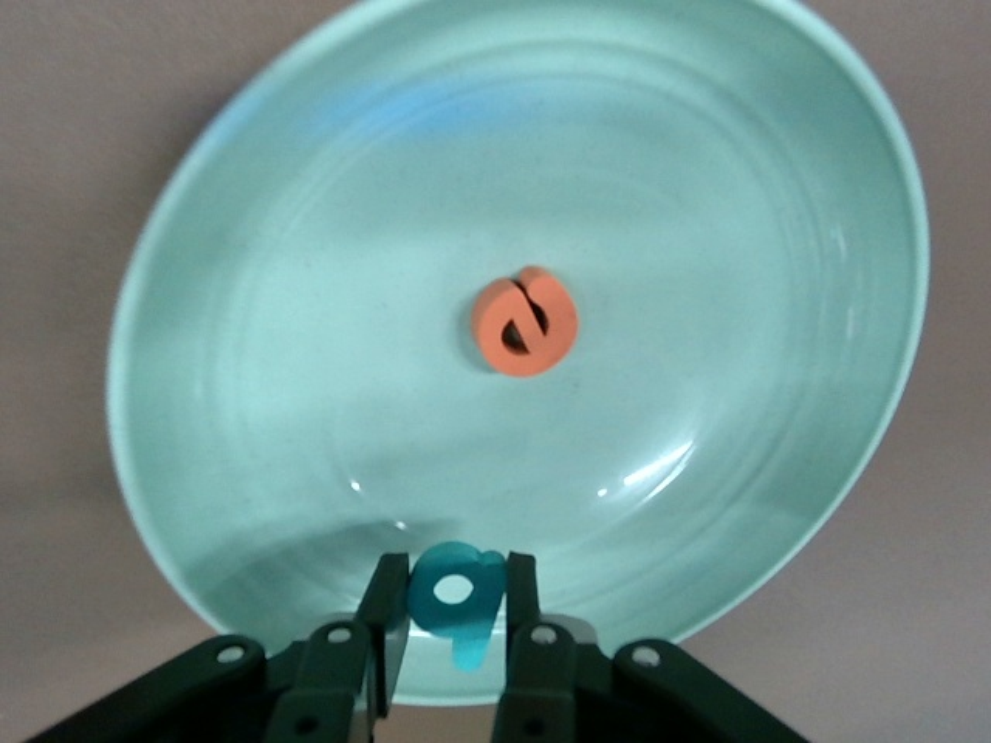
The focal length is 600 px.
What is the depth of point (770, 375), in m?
0.176
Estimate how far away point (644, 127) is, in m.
0.135
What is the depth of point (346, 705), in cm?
9.2
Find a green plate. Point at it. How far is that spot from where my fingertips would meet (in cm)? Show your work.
Where the fingertips would meet: pixel (459, 592), depth ~ 16.4 cm
Green plate: pixel (281, 232), depth ~ 12.5 cm
Ahead = object depth - fingertip depth = 12.5 - 16.4 = -3.9 cm
Right of the fingertips ~ -3.5 cm
Down from the fingertips ~ -8.9 cm
Total distance = sqrt(ahead**2 + right**2 + down**2) = sqrt((-3.9)**2 + (-3.5)**2 + (-8.9)**2) = 10.3 cm
